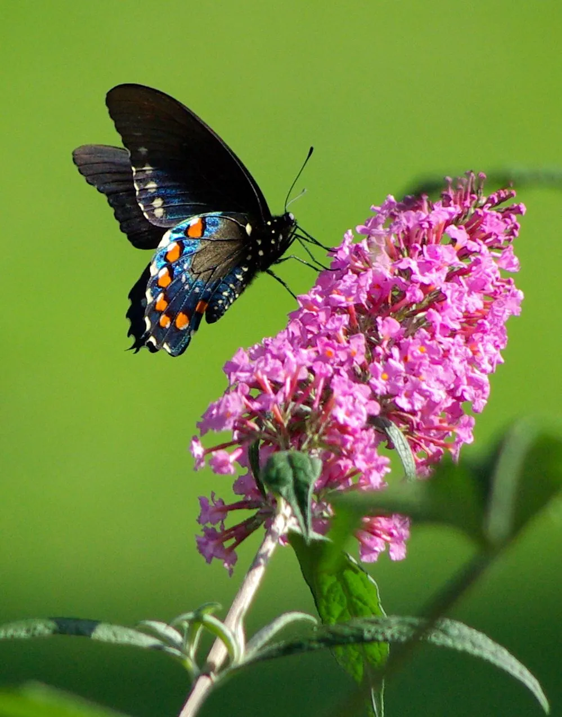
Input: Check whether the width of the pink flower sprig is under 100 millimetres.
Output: Yes
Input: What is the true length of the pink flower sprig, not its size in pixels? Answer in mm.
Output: 111 millimetres
